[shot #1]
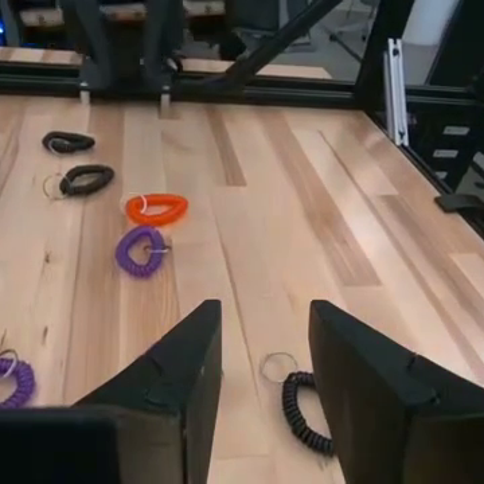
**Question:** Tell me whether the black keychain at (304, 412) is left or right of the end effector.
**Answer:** Right

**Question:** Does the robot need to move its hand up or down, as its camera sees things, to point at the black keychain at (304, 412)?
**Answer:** Down

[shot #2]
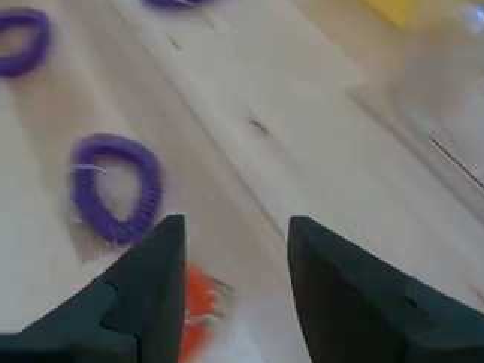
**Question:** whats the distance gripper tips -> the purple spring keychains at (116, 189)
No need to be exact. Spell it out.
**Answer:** Eleven centimetres

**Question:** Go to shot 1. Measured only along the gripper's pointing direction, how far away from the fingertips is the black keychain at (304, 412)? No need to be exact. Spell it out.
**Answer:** Thirteen centimetres

